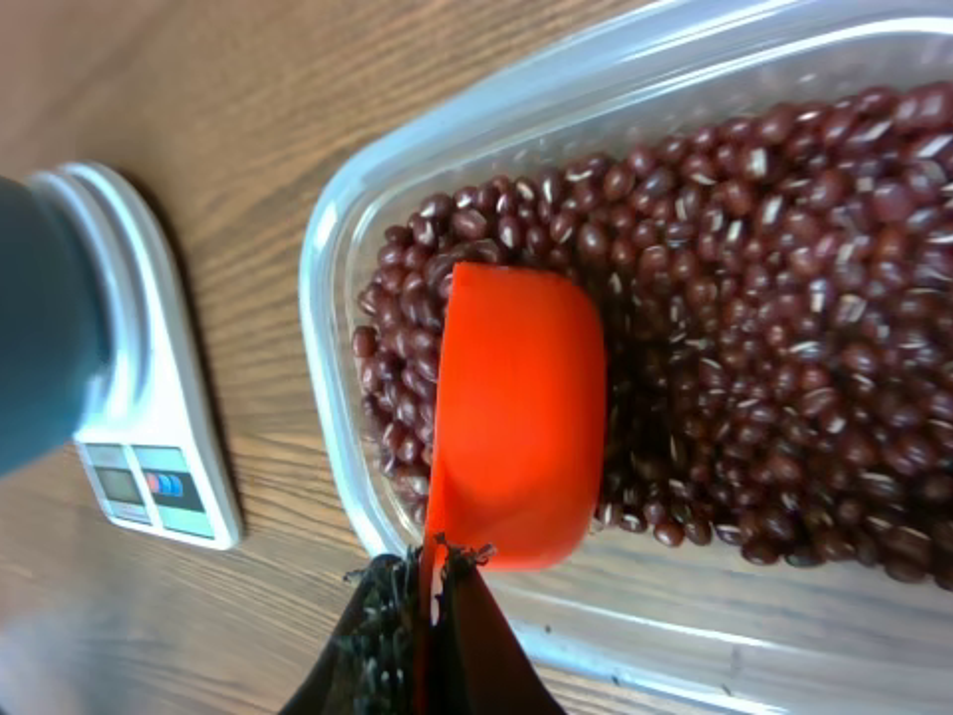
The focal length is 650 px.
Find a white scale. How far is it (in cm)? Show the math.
Position in the image: (147, 437)
Edges: (78, 163), (172, 539)
Span in the image = √((172 − 78)² + (539 − 163)²) = 388 px
True span ≈ 21.6 cm
Depth = focal length × true span ÷ span in the image = 650 × 21.6 ÷ 388 = 36.2 cm
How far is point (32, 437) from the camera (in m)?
0.301
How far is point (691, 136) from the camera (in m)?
0.126
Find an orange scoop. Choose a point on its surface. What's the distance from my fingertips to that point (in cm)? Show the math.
Where the fingertips would meet: at (437, 591), depth ≈ 9.5 cm
Orange scoop: at (521, 390), depth ≈ 11.3 cm
Ahead = object depth − fingertip depth = 11.3 − 9.5 = 1.8 cm
Right of the fingertips ≈ 1.5 cm
Down from the fingertips ≈ -2.9 cm
Straight-line distance = √(ahead² + right² + down²) = √(1.8² + 1.5² + (-2.9)²) = 3.7 cm
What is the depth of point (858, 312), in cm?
11.6
